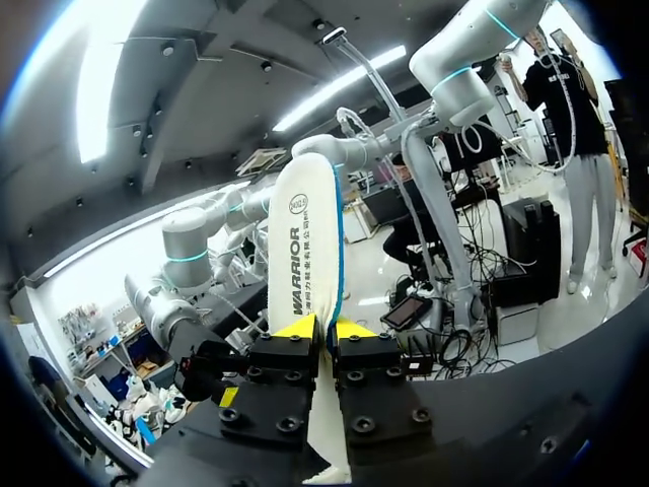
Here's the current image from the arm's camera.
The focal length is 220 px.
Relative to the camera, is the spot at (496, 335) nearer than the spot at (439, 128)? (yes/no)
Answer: No
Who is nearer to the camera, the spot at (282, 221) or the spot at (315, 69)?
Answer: The spot at (282, 221)
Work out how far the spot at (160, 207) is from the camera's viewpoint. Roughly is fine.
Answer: Approx. 340 centimetres
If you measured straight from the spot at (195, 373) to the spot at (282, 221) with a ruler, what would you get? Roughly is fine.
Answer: Approx. 22 centimetres
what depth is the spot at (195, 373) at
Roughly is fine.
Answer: Approx. 18 centimetres
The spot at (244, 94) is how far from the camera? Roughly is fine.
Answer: Approx. 291 centimetres
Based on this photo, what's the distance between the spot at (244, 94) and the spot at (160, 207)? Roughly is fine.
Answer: Approx. 276 centimetres
